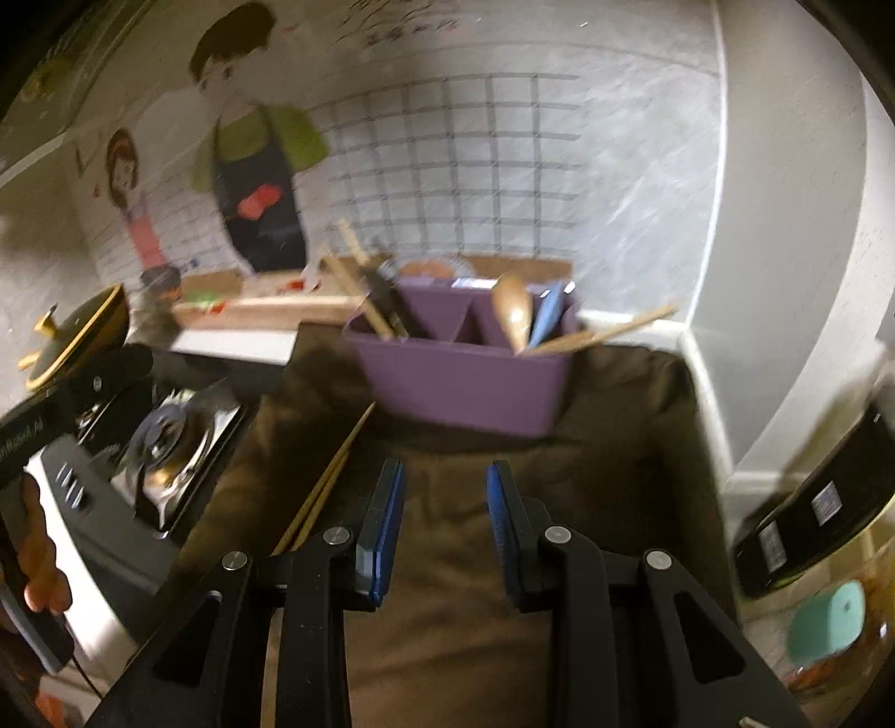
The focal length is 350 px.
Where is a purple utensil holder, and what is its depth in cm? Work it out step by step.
Location: (461, 377)
Endpoints: (347, 338), (567, 373)
Size in pixels = sqrt((567 - 347)^2 + (373 - 338)^2) = 223 px
Real size: about 18.2 cm
Depth = focal length * real size / size in pixels = 350 * 18.2 / 223 = 28.6 cm
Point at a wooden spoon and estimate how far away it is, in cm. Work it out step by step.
Location: (510, 299)
Endpoints: (497, 319), (532, 304)
Size in pixels = sqrt((532 - 497)^2 + (319 - 304)^2) = 38 px
Real size: about 3.3 cm
Depth = focal length * real size / size in pixels = 350 * 3.3 / 38 = 30.4 cm
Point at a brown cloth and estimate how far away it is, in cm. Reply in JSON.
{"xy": [622, 471], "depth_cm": 25.9}
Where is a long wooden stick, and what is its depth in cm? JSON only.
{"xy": [573, 342], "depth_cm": 22.9}
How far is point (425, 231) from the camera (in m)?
0.35
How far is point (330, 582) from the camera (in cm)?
6.3
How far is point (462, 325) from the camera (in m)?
0.31
